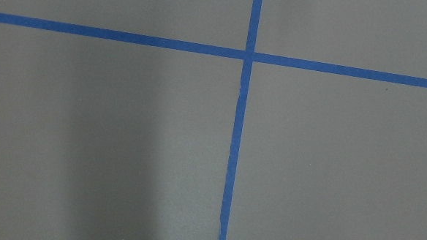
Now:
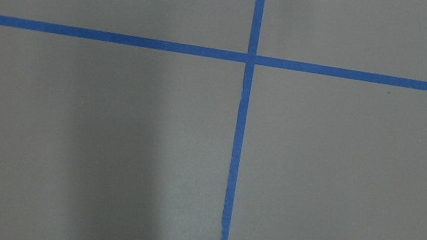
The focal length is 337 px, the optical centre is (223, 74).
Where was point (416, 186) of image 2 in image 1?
[414, 183]
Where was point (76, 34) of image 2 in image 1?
[73, 31]
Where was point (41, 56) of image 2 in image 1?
[38, 53]
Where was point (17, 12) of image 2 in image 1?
[14, 9]
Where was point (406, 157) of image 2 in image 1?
[405, 154]
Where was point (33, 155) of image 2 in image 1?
[31, 152]
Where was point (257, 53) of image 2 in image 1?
[255, 50]
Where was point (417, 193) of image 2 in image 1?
[415, 190]
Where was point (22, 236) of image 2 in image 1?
[20, 234]
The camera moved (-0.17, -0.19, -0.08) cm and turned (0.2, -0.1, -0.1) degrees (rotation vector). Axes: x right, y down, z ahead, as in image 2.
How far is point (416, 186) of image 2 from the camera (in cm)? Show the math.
In image 1: (414, 183)
Lens distortion: small
Without the rotation = (414, 183) rotated by (-0.2, 0.1, 0.1) degrees = (415, 185)
Parallax in x = 415 - 416 = -1 px, too small to triangulate
Depth ~ 41.0 cm
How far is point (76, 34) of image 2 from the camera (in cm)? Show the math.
In image 1: (73, 31)
Lens distortion: small
Without the rotation = (73, 31) rotated by (-0.2, 0.1, 0.1) degrees = (74, 32)
Parallax in x = 74 - 76 = -2 px, too small to triangulate
Depth ~ 36.6 cm
